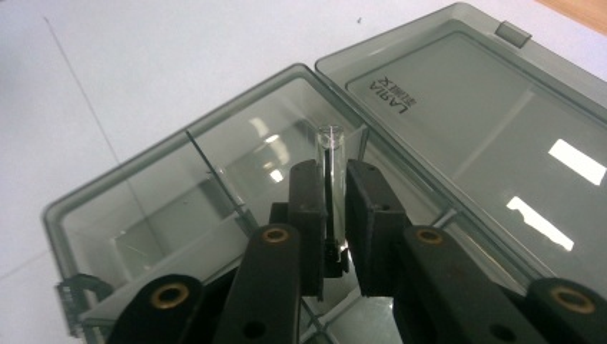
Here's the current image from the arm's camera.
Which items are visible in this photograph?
The photograph shows a black gripper, a small clear tube held between its jaws, and an open compartmented box with its lid, all above a pale surface.

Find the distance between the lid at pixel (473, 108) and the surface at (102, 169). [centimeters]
22.0 centimeters

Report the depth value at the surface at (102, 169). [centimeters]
17.9 centimeters

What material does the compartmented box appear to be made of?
It appears to be made of translucent plastic.

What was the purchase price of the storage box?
The purchase price of the storage box cannot be determined from the photograph.

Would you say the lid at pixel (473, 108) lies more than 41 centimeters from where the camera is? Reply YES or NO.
NO

